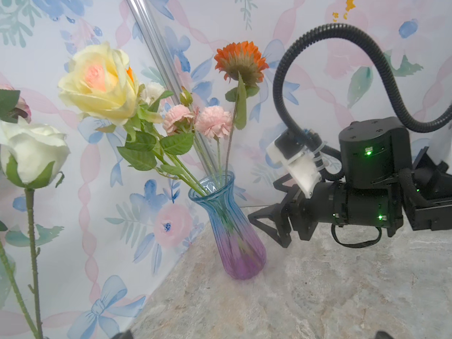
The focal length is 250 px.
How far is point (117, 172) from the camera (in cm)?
61.5
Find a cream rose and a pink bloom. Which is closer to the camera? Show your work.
Cream rose: at (33, 145), depth ~ 21.7 cm
Pink bloom: at (172, 222), depth ~ 75.0 cm
Depths: 21.7 < 75.0
Answer: cream rose
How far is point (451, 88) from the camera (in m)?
0.507
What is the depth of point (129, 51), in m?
0.653
